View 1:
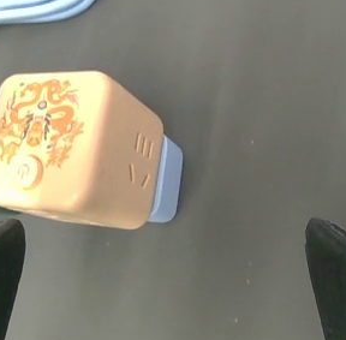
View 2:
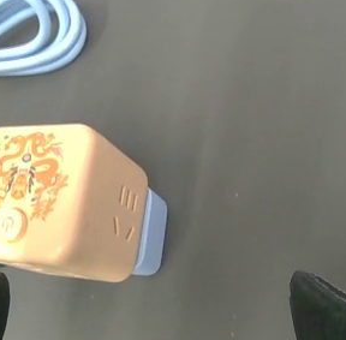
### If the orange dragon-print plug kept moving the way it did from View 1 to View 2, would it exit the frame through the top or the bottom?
The bottom.

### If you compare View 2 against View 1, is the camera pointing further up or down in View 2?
Up.

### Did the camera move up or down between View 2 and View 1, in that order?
Down.

